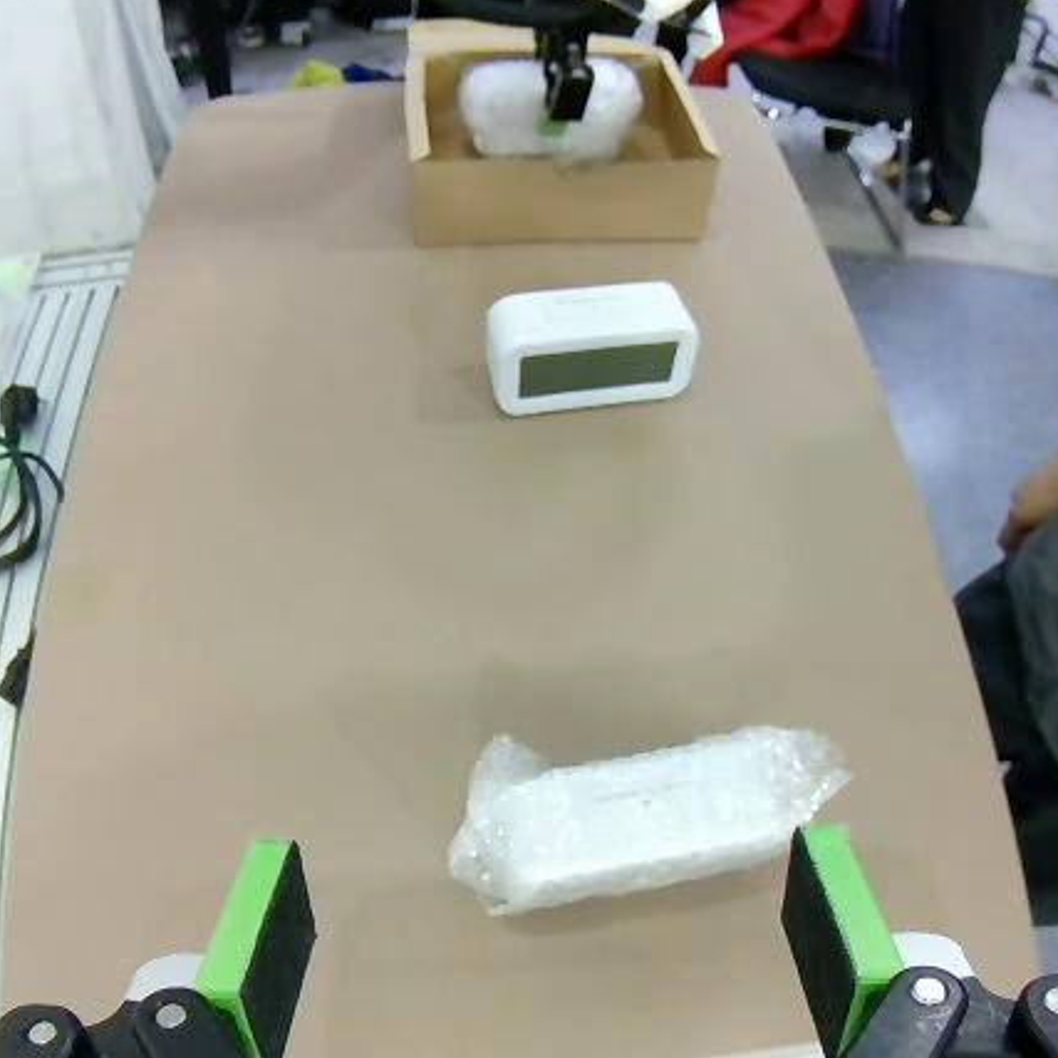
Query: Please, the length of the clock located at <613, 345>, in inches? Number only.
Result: 5.4
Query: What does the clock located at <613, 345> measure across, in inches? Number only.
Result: 3.2
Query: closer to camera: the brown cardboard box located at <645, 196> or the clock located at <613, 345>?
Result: clock
